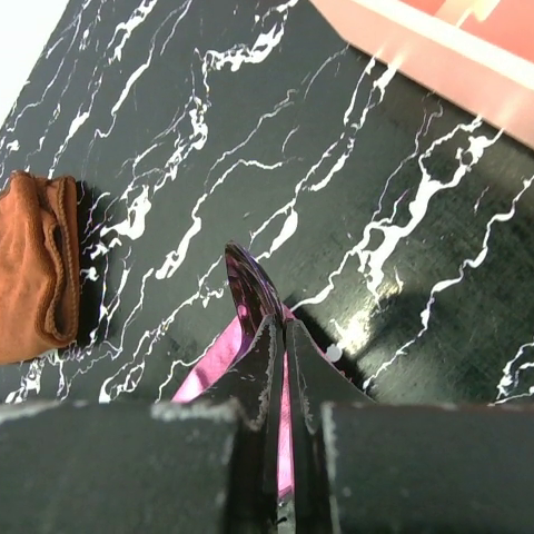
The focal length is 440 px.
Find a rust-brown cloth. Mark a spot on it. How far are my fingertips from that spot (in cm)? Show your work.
Where the fingertips would meet: at (285, 328), depth ≈ 14.9 cm
Rust-brown cloth: at (10, 300), depth ≈ 35.3 cm
Ahead = object depth - fingertip depth = 35.3 - 14.9 = 20.4 cm
Right of the fingertips ≈ -22.7 cm
Down from the fingertips ≈ 0.4 cm
Total distance = sqrt(ahead^2 + right^2 + down^2) = sqrt(20.4^2 + (-22.7)^2 + 0.4^2) = 30.5 cm
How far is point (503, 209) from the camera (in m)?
0.196
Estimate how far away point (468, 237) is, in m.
0.202
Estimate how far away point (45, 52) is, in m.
0.417
